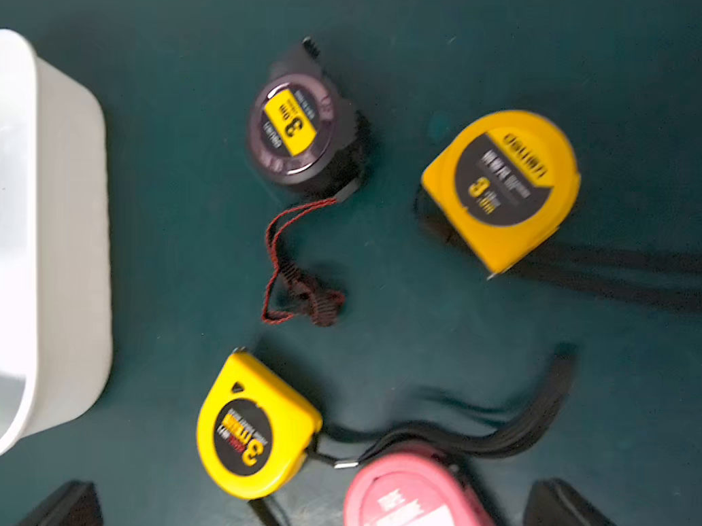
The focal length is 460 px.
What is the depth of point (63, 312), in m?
0.26
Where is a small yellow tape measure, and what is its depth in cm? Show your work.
Position in the image: (503, 179)
Opposite edges: (466, 127), (551, 235)
Size in the image = sqrt((551 - 466)**2 + (235 - 127)**2) = 137 px
Actual size ~ 5.9 cm
Distance from the camera = focal length * actual size / size in the image = 460 * 5.9 / 137 = 19.8 cm
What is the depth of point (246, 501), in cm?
26.1
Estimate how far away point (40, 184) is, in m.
0.26
